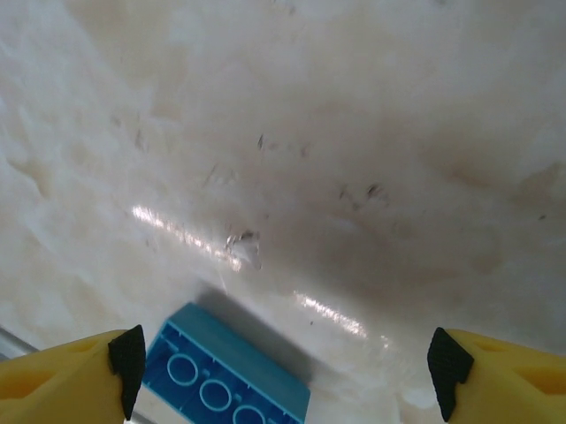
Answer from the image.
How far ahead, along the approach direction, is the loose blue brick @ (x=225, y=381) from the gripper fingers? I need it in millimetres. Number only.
24
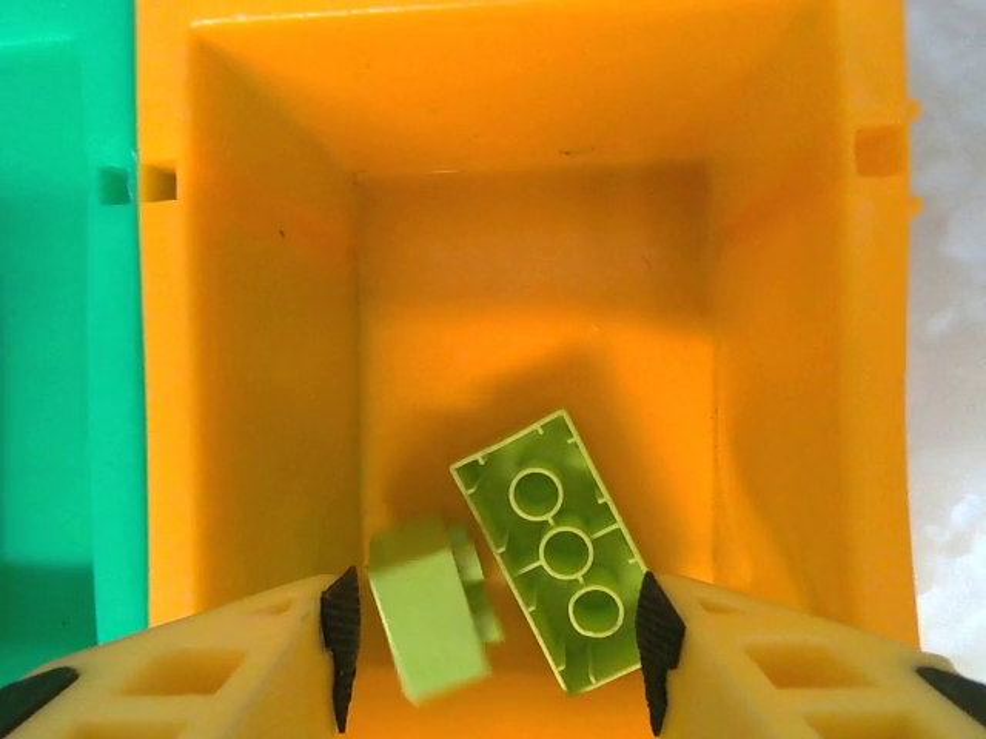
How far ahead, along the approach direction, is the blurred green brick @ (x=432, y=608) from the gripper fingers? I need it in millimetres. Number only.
34
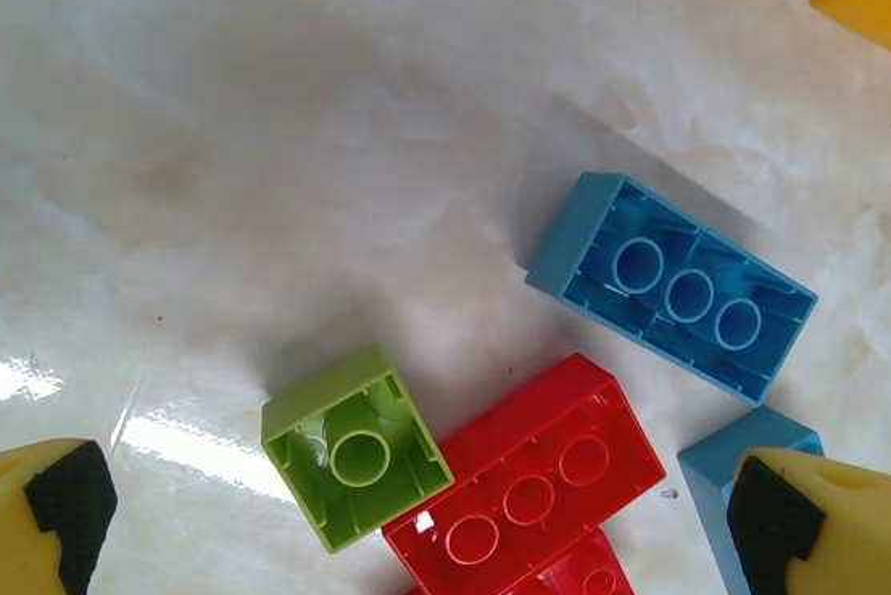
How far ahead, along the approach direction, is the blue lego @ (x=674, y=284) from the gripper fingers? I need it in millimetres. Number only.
65
